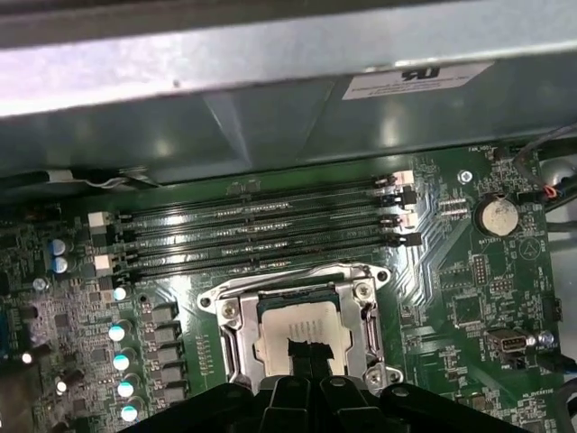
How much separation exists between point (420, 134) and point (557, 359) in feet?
0.487

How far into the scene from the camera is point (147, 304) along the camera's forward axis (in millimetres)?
187

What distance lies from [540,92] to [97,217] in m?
0.180

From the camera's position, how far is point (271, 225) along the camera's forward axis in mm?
188

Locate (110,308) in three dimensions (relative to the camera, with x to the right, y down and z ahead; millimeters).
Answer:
(-93, 46, 187)

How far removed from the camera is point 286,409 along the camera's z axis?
3.69 inches

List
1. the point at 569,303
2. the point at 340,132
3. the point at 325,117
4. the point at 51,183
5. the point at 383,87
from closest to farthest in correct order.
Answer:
the point at 383,87 → the point at 325,117 → the point at 340,132 → the point at 51,183 → the point at 569,303

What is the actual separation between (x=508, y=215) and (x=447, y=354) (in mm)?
83

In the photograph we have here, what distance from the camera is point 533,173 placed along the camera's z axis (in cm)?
19.7

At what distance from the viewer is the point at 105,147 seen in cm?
11.9

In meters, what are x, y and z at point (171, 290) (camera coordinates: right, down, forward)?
(-0.061, 0.036, 0.188)

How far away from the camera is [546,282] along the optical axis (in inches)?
7.84

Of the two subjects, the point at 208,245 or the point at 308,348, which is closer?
the point at 308,348

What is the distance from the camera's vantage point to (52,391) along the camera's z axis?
18.6cm

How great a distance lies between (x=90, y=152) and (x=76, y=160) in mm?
13

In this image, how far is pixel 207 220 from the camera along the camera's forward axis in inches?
7.35

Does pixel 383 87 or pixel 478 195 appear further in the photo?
pixel 478 195
